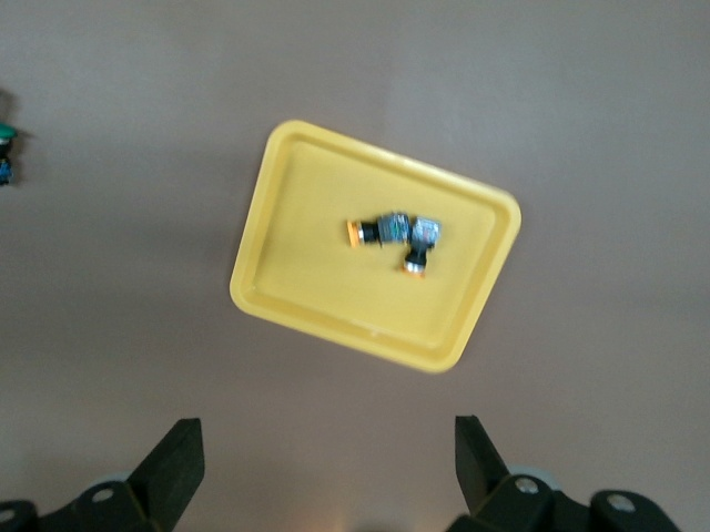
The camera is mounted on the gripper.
What's the matte yellow tray's width? [centimetres] Round it. Leave out the unit. -> 33
Range to the matte yellow tray? [centimetres] Round it. Leave out the unit. -> 61
